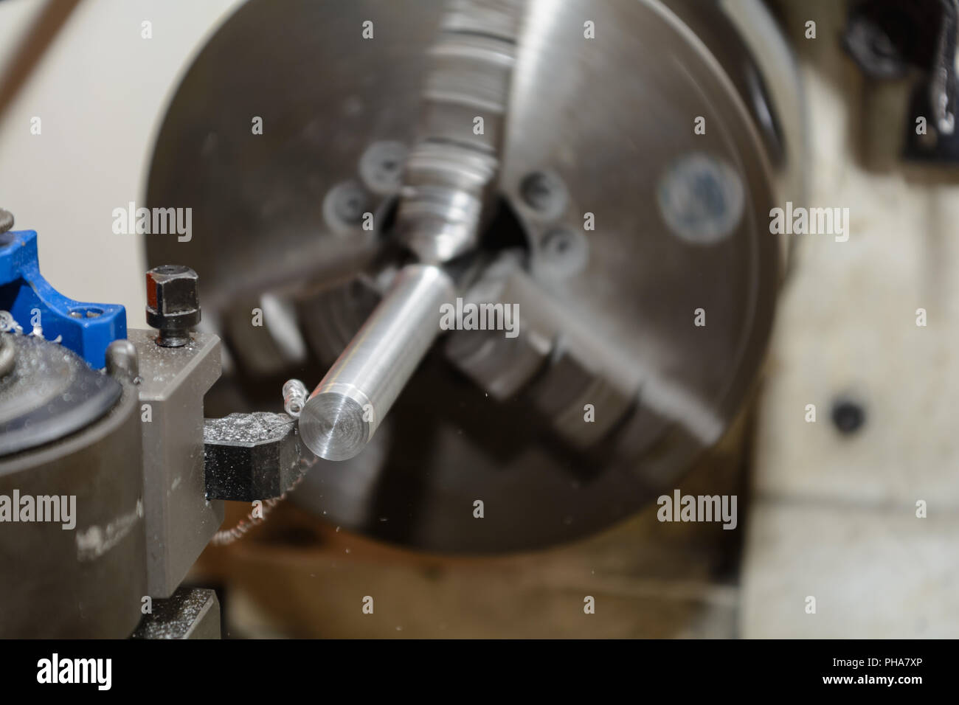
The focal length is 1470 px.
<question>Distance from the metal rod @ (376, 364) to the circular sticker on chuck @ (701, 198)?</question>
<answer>154 mm</answer>
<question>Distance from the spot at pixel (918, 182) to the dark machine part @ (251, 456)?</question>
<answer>353 mm</answer>
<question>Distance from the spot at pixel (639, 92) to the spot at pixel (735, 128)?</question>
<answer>38 mm</answer>
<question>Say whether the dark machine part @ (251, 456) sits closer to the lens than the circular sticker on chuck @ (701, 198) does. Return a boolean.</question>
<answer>true</answer>
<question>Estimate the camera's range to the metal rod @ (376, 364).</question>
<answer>454 mm</answer>
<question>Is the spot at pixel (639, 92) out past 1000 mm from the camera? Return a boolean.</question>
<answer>false</answer>
